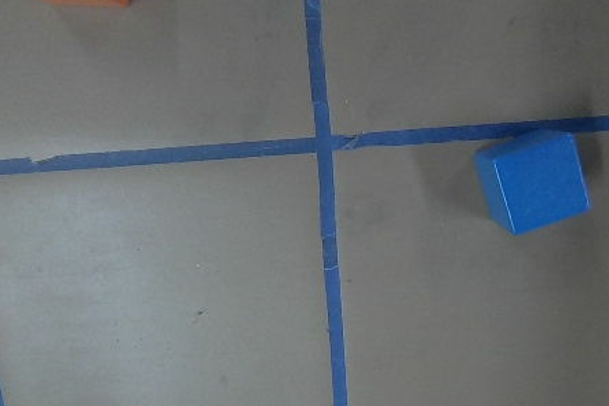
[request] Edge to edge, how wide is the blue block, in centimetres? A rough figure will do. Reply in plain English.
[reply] roughly 6 cm
